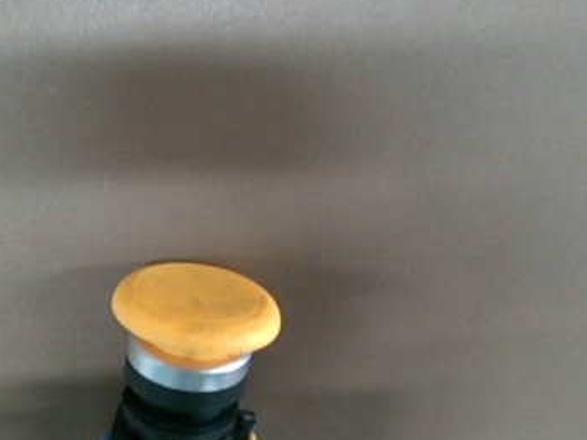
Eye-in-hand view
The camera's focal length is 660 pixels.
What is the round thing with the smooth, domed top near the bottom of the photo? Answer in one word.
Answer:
Button
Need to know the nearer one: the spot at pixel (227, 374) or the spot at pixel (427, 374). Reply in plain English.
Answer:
Between the spot at pixel (227, 374) and the spot at pixel (427, 374), the one that comes first in depth is the spot at pixel (227, 374).
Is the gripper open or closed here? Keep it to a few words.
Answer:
Can't tell, no gripper visible
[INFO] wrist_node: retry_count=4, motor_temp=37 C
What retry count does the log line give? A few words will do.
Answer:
4 retries
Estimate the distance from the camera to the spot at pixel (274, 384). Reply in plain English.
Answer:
The camera is separated from the spot at pixel (274, 384) by 179 millimeters.
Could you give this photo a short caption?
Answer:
Push button against a plain surface
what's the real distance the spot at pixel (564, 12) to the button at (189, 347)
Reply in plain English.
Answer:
From the spot at pixel (564, 12) to the button at (189, 347) it is 116 millimeters.
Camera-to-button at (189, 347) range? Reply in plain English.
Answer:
The estimated depth of the button at (189, 347) from the camera is 140 millimeters.
